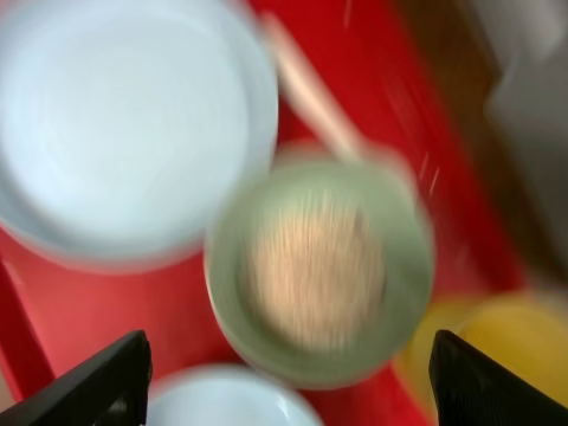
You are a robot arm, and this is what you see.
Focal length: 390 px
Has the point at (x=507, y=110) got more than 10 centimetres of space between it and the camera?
Yes.

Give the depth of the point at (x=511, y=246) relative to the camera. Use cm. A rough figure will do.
Roughly 26 centimetres.

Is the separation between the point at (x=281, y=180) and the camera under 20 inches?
Yes.

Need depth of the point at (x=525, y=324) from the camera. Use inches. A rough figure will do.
Roughly 7 inches.

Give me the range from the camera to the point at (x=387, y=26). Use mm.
Roughly 254 millimetres.

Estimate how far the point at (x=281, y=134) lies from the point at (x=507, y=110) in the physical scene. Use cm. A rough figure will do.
Roughly 15 centimetres.

